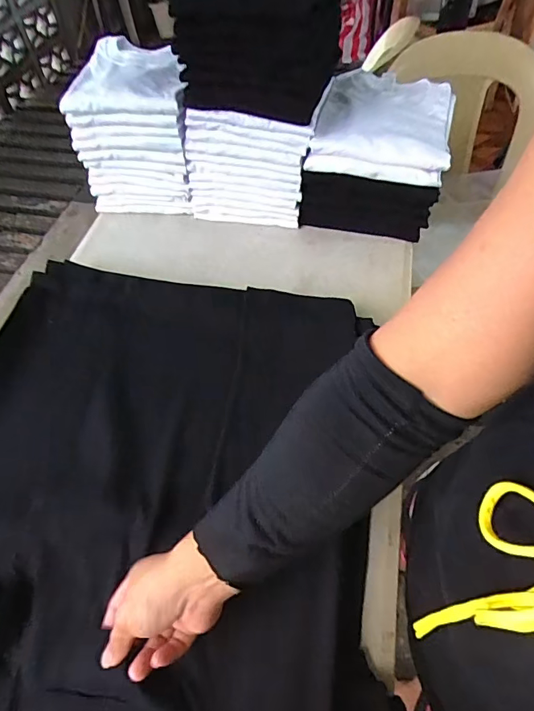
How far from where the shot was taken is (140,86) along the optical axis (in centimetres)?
69.8

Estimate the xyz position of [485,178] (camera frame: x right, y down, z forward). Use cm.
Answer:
(68.3, -55.3, 136.5)

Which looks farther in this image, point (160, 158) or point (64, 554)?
point (160, 158)

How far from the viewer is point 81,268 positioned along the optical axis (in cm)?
74.5

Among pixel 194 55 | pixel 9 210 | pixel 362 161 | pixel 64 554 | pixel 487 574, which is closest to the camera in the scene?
pixel 487 574

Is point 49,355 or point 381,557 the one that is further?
point 49,355

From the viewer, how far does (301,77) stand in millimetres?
743

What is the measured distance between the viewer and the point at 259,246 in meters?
0.82

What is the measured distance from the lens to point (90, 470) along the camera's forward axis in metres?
0.54

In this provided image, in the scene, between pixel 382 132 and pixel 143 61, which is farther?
pixel 143 61

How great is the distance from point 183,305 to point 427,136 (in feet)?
1.62

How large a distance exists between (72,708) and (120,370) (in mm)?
372

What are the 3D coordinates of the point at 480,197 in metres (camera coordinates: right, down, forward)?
(0.685, -0.509, 1.406)

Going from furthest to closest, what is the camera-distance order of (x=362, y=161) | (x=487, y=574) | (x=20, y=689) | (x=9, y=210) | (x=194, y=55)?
(x=9, y=210) > (x=362, y=161) > (x=194, y=55) > (x=20, y=689) > (x=487, y=574)

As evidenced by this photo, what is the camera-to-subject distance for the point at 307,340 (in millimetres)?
624

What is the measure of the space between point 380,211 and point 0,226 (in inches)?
85.28

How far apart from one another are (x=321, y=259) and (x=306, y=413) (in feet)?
1.74

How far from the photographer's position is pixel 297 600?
44.6 centimetres

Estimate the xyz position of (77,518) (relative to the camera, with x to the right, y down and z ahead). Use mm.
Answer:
(-212, 182, 489)

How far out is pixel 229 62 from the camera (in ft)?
2.10

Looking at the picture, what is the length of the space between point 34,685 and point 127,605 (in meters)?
0.15

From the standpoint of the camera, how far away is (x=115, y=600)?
16.47 inches

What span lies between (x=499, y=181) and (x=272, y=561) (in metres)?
1.46
